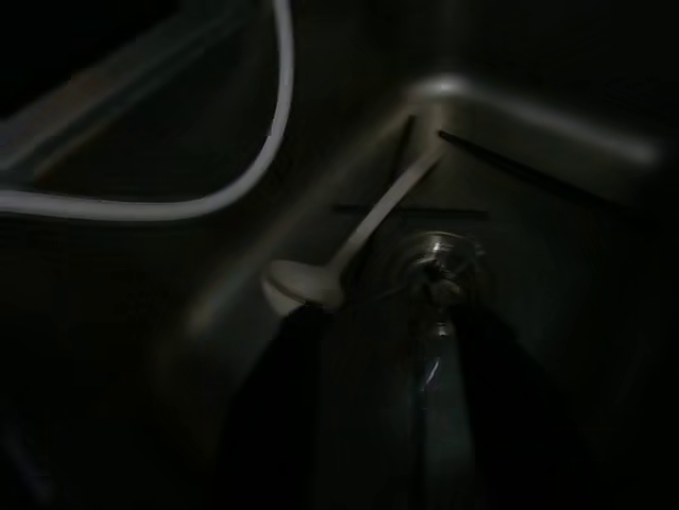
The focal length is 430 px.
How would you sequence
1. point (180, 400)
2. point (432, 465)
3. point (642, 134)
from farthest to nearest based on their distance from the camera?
point (642, 134) → point (180, 400) → point (432, 465)

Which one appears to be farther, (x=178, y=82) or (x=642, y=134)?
(x=642, y=134)

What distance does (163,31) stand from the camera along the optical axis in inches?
10.71

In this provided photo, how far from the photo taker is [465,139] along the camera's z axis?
17.40 inches

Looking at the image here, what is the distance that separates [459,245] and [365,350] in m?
0.128

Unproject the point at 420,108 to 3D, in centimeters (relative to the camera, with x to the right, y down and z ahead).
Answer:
(8.1, -15.2, 46.3)

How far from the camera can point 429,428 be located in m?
0.288

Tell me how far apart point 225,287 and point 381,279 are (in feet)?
0.446

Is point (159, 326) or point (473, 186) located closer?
point (159, 326)

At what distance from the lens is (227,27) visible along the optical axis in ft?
0.974

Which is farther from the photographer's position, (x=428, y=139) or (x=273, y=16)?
(x=428, y=139)

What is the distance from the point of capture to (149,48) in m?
0.266

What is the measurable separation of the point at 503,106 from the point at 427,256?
193 mm

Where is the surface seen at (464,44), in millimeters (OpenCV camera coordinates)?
(120, -206, 432)

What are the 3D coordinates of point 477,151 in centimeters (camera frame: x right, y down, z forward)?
(13.4, -10.0, 43.5)

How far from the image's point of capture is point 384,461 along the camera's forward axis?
0.298 metres

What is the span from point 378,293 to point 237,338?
0.409ft

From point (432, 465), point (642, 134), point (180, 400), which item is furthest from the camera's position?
point (642, 134)

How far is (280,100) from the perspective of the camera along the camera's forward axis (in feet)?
1.012

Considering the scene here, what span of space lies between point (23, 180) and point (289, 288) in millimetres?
179

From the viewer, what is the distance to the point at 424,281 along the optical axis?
1.172 feet

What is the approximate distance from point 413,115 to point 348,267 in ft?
0.620

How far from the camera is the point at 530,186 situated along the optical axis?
1.343 feet
